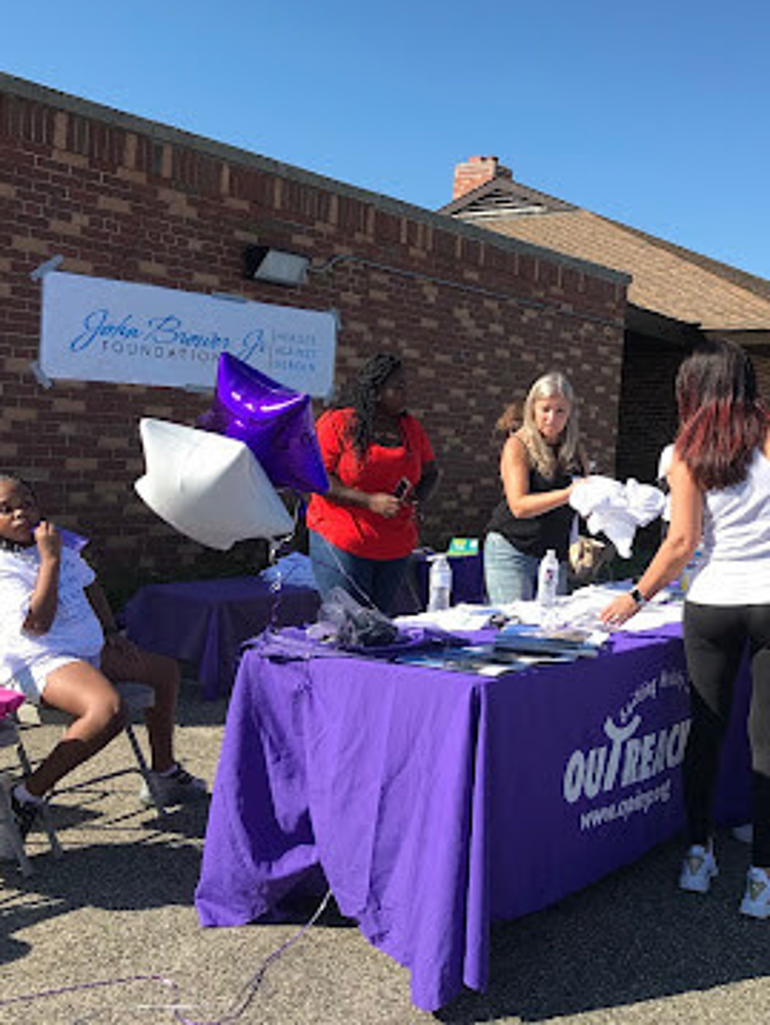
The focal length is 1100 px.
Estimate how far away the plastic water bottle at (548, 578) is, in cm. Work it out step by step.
Edge pixels: (550, 549), (547, 607)
Physical size ≈ 24.3 cm
Size in pixels = √((550 - 547)² + (607 - 549)²) = 58 px
Depth = focal length × physical size / size in pixels = 1100 × 24.3 / 58 = 460.9 cm
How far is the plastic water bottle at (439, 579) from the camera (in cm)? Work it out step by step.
Edge pixels: (441, 554), (438, 611)
Physical size ≈ 25.2 cm
Size in pixels = √((441 - 438)² + (611 - 554)²) = 57 px
Depth = focal length × physical size / size in pixels = 1100 × 25.2 / 57 = 486.3 cm
